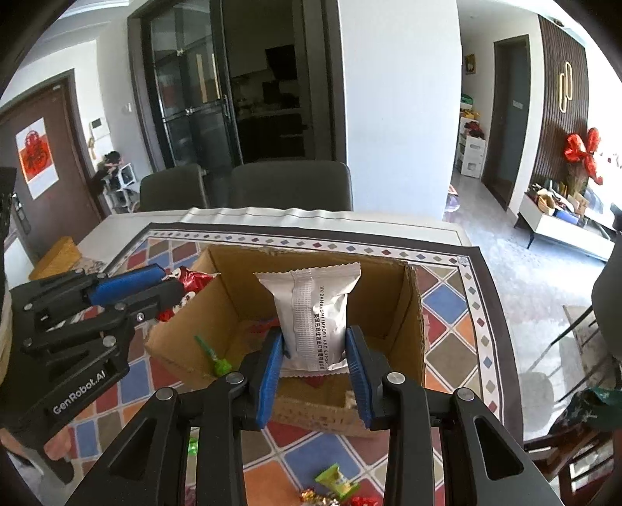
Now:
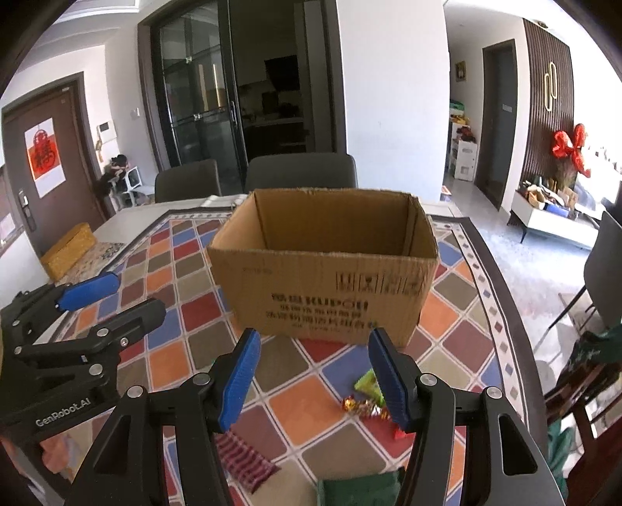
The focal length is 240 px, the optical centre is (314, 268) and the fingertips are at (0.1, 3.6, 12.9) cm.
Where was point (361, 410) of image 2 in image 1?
[318, 504]
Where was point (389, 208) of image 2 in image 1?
[378, 274]
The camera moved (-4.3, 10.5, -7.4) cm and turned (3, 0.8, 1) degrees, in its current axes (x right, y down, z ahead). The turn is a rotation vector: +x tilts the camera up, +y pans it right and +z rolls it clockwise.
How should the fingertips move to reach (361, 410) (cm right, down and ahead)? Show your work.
In image 1: (318, 504)
Lens distortion: too large to triangulate
Depth ≈ 21.9 cm
Right of the camera ≈ 4.9 cm
Down from the camera ≈ 15.0 cm
Offset = (right, down, depth) − fingertips = (4.9, 15.0, 21.9) − (0.1, 3.6, 12.9) = (4.8, 11.4, 9.0) cm
Is that point where the fingertips would close? no
